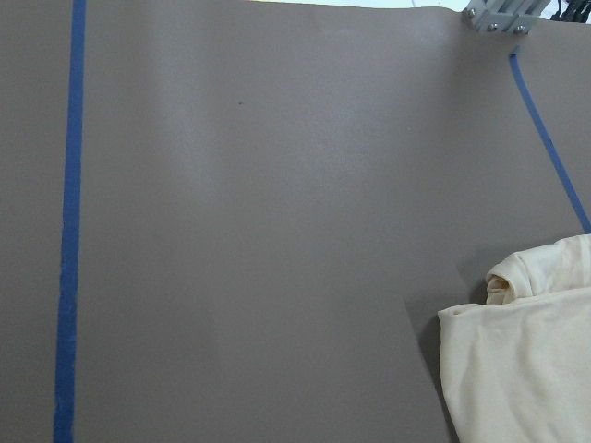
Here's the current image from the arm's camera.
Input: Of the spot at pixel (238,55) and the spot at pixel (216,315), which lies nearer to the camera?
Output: the spot at pixel (216,315)
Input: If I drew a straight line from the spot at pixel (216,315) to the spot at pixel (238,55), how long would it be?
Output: 21.6 cm
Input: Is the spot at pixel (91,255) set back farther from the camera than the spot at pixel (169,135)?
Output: nope
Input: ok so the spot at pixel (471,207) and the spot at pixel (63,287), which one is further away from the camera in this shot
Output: the spot at pixel (471,207)
